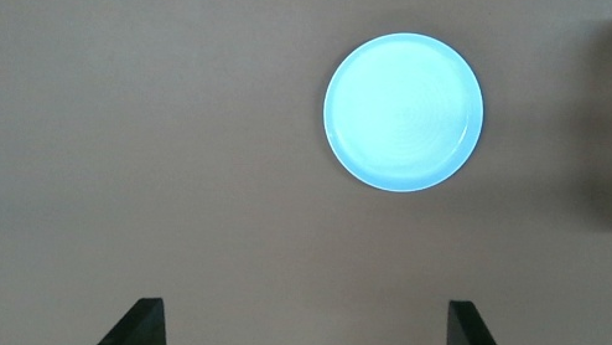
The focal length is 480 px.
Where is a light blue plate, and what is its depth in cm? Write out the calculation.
Pixel: (404, 99)
Edges: (347, 169), (460, 55)
Size in the image = √((460 − 347)² + (169 − 55)²) = 161 px
Real size ≈ 18.6 cm
Depth = focal length × real size / size in the image = 480 × 18.6 / 161 = 55.5 cm
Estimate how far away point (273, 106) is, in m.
0.584
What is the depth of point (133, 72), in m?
0.586
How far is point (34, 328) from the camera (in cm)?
64.2
